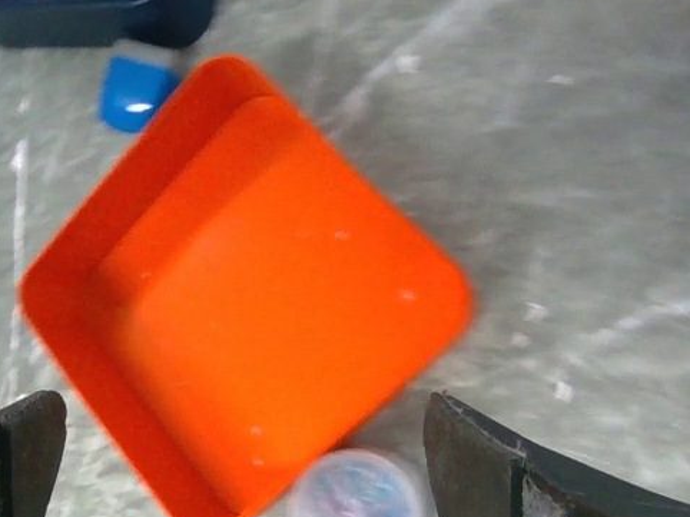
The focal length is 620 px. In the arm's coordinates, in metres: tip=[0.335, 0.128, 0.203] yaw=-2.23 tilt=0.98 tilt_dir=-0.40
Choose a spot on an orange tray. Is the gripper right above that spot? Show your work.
Orange tray: at (244, 300)
Going straight down, the gripper lands at: (387, 387)
Error right in the image: about -0.082 m
Error up in the image: about 0.049 m
Image right, in the arm's axes = (cos(yaw), sin(yaw)) = (cos(-2.23), sin(-2.23)) = (-0.612, -0.790)
Image up, in the arm's axes = (-sin(yaw), cos(yaw)) = (0.790, -0.612)
Move = error right * image right + error up * image up = -0.082 * (-0.612, -0.790) + 0.049 * (0.790, -0.612) = (0.089, 0.035) m
Goal = tip + move = (0.335, 0.128) + (0.089, 0.035) = (0.424, 0.163) m
Distance to move = sqrt(0.089^2 + 0.035^2) = 0.096 m
Lined up (within 0.02 m)? 0.096 >= 0.02, so no
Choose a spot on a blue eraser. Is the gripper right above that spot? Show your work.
Blue eraser: at (142, 78)
Going straight down, the gripper lands at: (387, 387)
Error right in the image: about -0.138 m
Error up in the image: about 0.179 m
Image right, in the arm's axes = (cos(yaw), sin(yaw)) = (cos(-2.23), sin(-2.23)) = (-0.612, -0.790)
Image up, in the arm's axes = (-sin(yaw), cos(yaw)) = (0.790, -0.612)
Move = error right * image right + error up * image up = -0.138 * (-0.612, -0.790) + 0.179 * (0.790, -0.612) = (0.226, -0.001) m
Goal = tip + move = (0.335, 0.128) + (0.226, -0.001) = (0.561, 0.127) m
Distance to move = sqrt(0.226^2 + (-0.001)^2) = 0.226 m
Lined up (within 0.02 m)? 0.226 >= 0.02, so no
